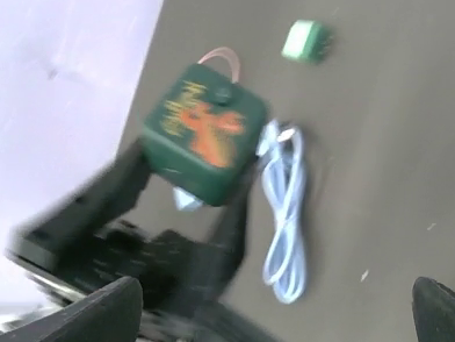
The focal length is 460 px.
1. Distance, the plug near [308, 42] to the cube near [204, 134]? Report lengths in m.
0.352 meters.
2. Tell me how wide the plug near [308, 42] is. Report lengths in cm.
5.3 centimeters.
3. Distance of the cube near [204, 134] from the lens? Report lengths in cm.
24.8 centimeters.
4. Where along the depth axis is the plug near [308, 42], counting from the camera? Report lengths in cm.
54.9 centimeters.
